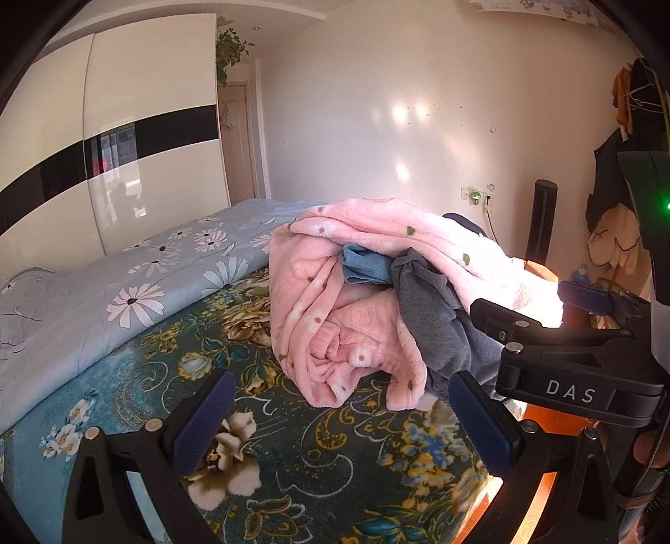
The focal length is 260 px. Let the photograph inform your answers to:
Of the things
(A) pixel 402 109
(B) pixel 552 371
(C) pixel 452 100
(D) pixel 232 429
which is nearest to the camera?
(B) pixel 552 371

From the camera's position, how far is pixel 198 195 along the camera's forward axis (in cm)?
159.2

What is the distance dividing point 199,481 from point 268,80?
3.801m

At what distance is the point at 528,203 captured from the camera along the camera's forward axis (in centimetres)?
128.0

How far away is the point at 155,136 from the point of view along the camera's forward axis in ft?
3.844

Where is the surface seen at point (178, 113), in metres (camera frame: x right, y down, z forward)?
(-1.141, -1.288, 1.210)

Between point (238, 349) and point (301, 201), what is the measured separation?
0.834 m

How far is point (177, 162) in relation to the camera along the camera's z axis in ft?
4.523

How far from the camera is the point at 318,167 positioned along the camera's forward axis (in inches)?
100.16

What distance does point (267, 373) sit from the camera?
0.403 m

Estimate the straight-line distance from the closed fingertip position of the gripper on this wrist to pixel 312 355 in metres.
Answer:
0.241

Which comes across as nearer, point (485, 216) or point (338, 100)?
point (485, 216)

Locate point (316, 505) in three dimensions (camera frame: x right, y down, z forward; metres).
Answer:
(-0.026, 0.238, 0.220)

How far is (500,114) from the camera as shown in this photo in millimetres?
1126

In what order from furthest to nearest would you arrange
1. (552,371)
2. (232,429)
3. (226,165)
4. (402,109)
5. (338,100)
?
(226,165)
(338,100)
(402,109)
(232,429)
(552,371)

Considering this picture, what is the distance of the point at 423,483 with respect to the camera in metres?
0.235

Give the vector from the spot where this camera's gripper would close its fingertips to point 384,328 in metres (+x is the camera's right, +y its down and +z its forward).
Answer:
(0.060, 0.010, 0.208)

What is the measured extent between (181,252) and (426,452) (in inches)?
37.43

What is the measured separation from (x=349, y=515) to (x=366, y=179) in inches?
93.96

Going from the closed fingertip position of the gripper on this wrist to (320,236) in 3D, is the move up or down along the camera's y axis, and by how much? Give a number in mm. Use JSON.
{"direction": "up", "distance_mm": 115}

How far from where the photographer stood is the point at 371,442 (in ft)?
0.955

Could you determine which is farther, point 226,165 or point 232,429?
point 226,165

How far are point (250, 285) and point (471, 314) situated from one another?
0.618 meters

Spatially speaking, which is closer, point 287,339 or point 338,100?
point 287,339

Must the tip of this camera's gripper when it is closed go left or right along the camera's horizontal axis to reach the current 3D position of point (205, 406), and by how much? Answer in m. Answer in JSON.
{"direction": "left", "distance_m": 0.049}

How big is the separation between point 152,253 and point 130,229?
74.9cm

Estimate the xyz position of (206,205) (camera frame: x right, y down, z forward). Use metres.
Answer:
(-0.999, -0.674, 1.668)
